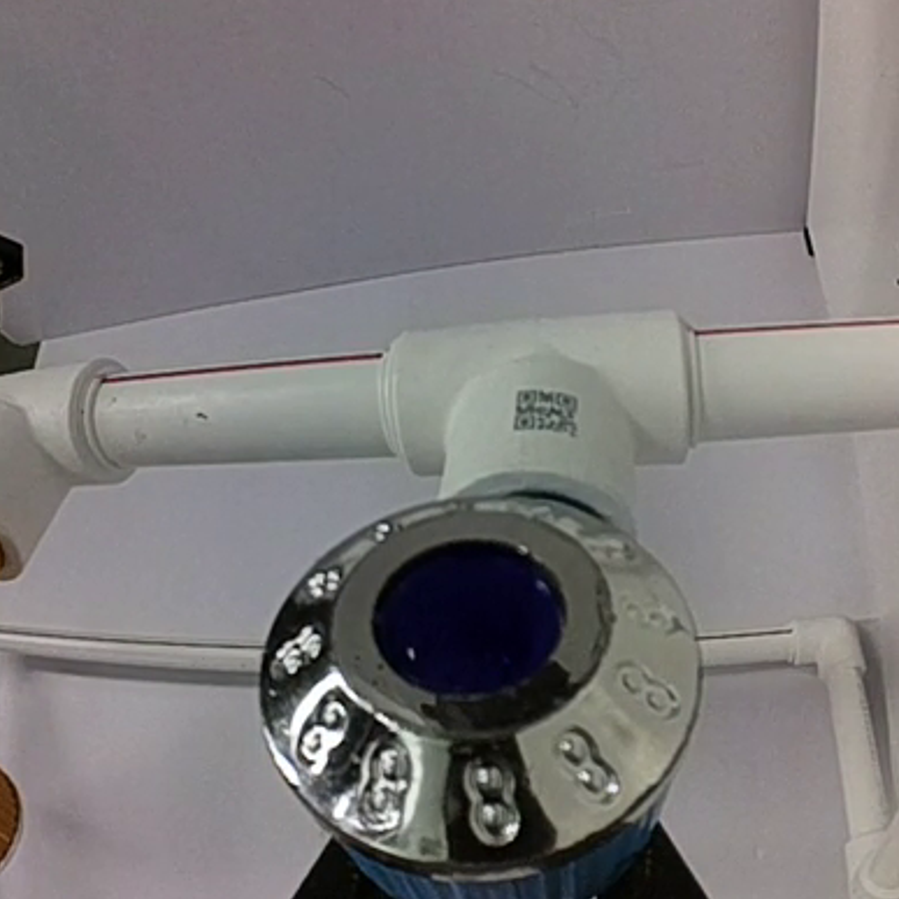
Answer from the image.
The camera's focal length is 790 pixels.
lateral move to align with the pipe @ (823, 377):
Right: 6.2 centimeters
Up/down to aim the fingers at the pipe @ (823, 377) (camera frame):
Up
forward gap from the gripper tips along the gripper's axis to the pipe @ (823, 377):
7.6 centimeters
